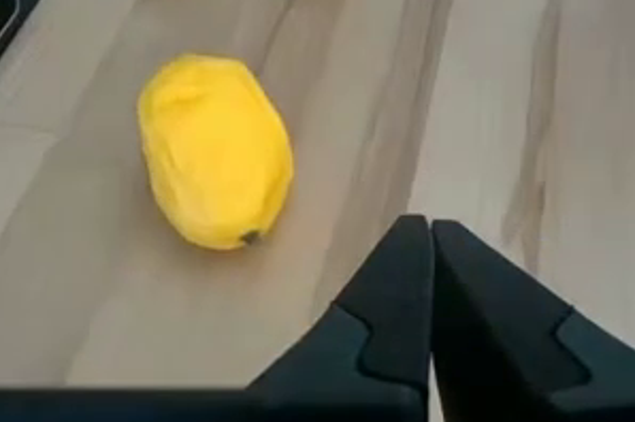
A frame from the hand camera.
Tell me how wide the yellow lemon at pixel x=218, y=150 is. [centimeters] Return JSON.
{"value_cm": 4.6}
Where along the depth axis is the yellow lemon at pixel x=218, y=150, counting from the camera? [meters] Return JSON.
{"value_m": 0.214}
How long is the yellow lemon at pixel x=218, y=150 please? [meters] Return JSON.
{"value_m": 0.066}
